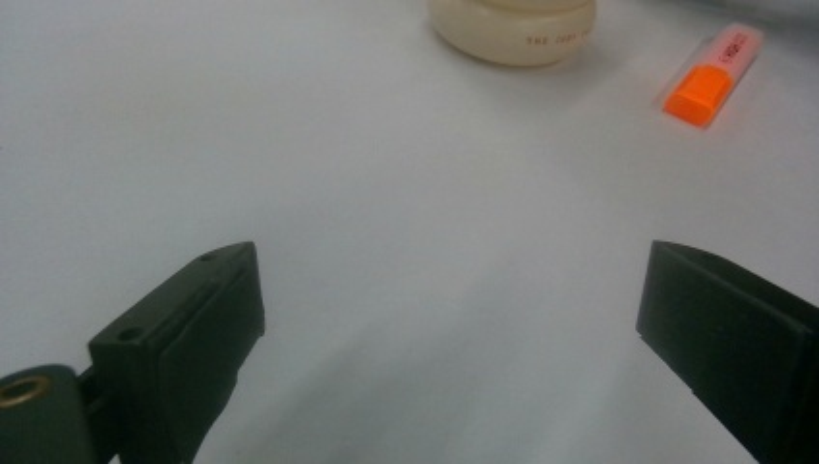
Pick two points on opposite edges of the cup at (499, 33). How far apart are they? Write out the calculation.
True size ≈ 8.6 cm
Edges: (437, 33), (588, 33)
Size in pixels = 588 - 437 = 151 px
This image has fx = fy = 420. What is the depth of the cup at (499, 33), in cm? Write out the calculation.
Distance from the camera = focal length · true size / size in pixels = 420 · 8.6 / 151 = 23.9 cm
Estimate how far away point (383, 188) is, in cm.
18.0
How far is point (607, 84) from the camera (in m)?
0.246
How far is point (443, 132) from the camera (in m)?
0.206
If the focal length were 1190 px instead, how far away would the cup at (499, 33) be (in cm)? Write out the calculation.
Distance from the camera = focal length · true size / size in pixels = 1190 · 8.6 / 151 = 67.8 cm
